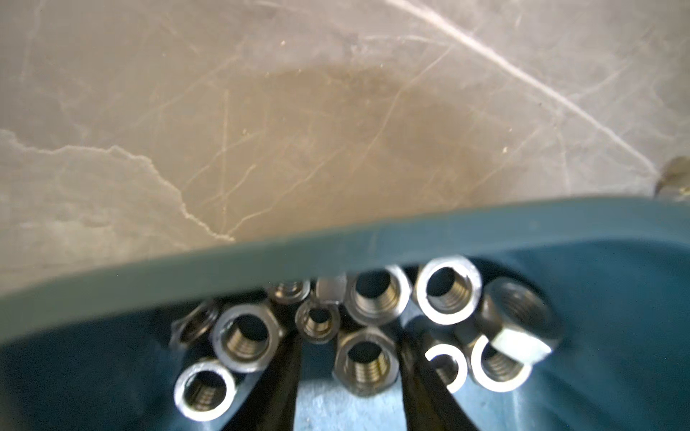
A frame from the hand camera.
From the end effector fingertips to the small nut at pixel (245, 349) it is 3.8 cm.
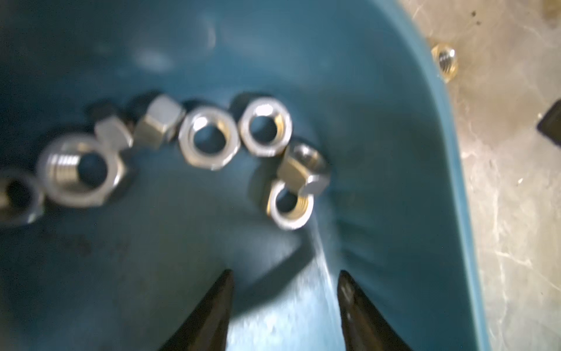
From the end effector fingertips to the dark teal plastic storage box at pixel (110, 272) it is 7.4 cm.
